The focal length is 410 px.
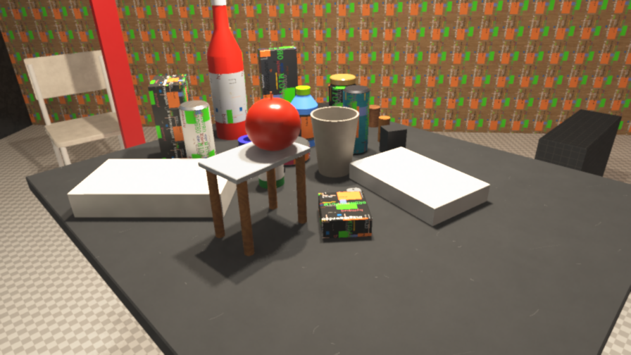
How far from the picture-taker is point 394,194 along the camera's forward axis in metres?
0.666

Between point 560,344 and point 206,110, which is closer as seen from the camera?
point 560,344

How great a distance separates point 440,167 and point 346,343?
39.7cm

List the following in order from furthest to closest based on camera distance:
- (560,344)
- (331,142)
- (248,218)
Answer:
(331,142) > (248,218) > (560,344)

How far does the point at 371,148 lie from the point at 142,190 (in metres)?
0.465

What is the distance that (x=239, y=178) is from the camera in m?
0.500

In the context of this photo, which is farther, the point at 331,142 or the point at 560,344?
the point at 331,142

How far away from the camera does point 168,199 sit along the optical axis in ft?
2.083

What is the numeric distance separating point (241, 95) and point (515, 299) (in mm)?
676

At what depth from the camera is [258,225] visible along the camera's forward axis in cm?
62.5

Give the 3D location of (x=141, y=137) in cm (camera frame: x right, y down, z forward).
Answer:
(-89.2, -20.4, 212.0)

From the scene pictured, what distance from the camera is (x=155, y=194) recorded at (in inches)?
24.85

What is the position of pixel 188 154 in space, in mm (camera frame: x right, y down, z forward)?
(-234, -42, 763)

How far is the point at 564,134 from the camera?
1.948 meters

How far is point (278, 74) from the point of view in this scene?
1038 millimetres

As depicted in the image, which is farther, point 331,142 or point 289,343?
point 331,142

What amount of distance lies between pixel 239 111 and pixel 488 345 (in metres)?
0.693

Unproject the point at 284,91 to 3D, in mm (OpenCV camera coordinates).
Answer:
(-80, -219, 1061)

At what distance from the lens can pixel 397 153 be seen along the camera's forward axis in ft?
2.566

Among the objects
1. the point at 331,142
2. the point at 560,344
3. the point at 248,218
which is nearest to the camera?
the point at 560,344

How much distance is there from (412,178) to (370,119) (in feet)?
1.137

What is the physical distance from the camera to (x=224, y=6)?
85.2 cm

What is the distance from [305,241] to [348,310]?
0.145 m
